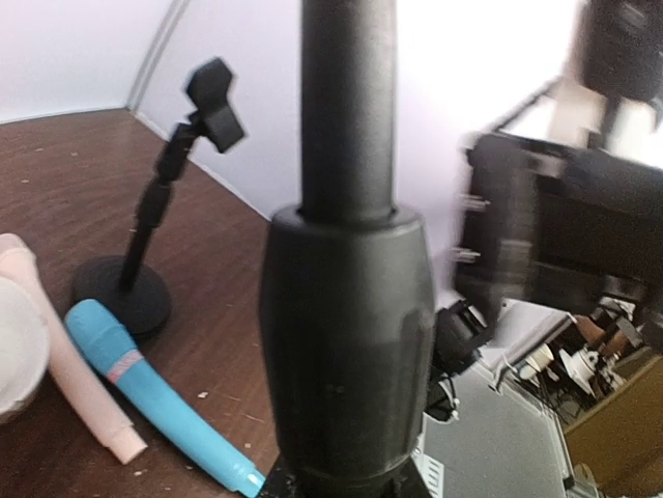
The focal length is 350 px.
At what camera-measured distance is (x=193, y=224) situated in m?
0.48

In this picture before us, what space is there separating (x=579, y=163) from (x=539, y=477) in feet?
2.14

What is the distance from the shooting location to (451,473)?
15.76 inches

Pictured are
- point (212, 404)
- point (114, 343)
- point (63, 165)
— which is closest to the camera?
point (114, 343)

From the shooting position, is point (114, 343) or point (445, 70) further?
point (445, 70)

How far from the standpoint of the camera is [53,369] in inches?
7.86

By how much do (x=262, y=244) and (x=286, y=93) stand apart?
286 mm

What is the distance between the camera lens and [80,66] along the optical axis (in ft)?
1.47

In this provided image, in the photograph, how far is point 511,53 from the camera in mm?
481

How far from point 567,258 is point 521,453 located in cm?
58.9

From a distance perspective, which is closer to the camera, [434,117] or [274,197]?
[434,117]

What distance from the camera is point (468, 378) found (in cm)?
61.9

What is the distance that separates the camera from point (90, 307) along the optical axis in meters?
0.24

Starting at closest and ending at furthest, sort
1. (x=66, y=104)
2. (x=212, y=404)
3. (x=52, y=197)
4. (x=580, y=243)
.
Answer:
(x=580, y=243)
(x=212, y=404)
(x=52, y=197)
(x=66, y=104)

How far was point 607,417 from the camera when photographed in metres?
2.05

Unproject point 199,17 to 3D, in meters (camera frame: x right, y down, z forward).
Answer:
(-0.290, -0.498, 0.561)

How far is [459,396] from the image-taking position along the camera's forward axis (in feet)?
1.82

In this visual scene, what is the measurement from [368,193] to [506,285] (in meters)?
0.05

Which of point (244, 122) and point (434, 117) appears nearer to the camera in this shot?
point (434, 117)

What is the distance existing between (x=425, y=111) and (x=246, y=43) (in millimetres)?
366

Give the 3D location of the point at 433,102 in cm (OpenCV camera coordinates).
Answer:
(16.1, -27.0, 54.7)

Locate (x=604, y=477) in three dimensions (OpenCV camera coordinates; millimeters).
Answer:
(2002, 1651, 1755)

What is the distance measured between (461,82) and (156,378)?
60.3 cm
